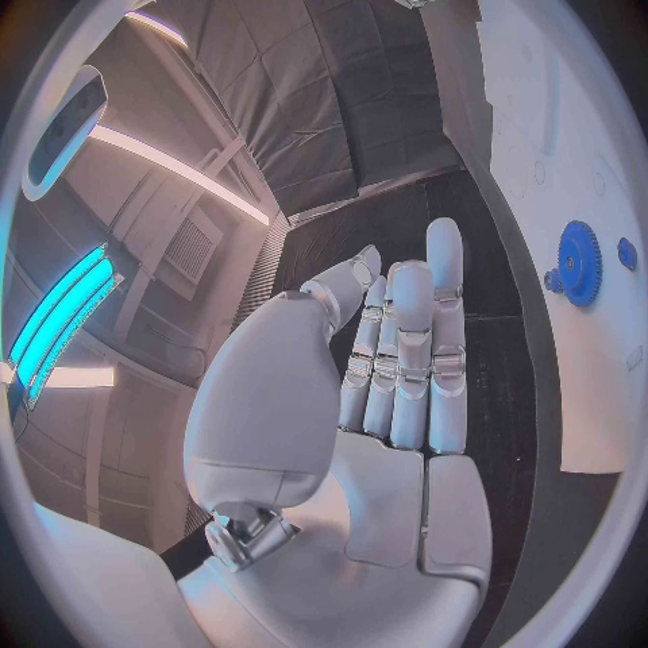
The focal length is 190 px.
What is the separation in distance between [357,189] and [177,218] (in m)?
1.416

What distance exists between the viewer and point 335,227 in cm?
108.7

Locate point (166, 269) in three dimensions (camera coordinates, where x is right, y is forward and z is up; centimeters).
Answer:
(-139.6, 121.0, 39.2)

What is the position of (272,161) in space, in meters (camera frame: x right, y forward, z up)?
(-0.337, 0.922, 0.801)

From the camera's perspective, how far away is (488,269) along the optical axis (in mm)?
576

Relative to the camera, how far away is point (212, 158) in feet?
4.762

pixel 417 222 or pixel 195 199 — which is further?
pixel 195 199

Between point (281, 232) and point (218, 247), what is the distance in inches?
28.57

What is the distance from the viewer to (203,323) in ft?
4.811

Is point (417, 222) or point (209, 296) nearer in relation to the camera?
point (417, 222)

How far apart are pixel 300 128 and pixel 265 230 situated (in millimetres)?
1259

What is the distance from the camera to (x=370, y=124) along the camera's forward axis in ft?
2.259

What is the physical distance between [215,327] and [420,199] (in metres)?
1.784

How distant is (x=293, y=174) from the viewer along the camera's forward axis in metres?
0.982

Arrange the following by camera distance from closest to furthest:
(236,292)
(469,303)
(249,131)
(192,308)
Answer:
(469,303)
(249,131)
(192,308)
(236,292)

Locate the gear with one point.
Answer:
(581,263)

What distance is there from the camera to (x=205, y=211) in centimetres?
144.9

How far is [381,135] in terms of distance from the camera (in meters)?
0.719
